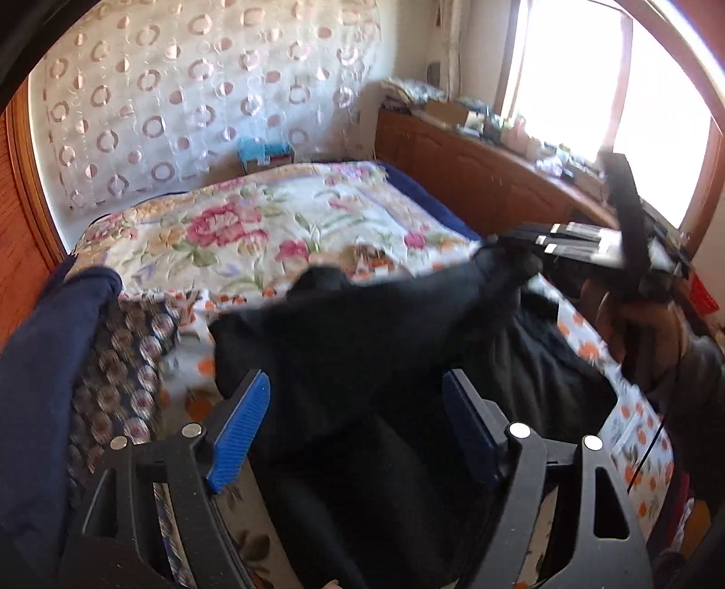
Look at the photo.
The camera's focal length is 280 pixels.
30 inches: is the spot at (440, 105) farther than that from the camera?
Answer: Yes
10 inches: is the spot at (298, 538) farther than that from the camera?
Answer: No
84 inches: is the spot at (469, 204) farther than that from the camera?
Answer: No
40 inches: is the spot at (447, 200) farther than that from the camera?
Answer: Yes
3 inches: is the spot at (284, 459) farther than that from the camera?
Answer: Yes
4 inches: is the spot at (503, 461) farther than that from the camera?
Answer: No
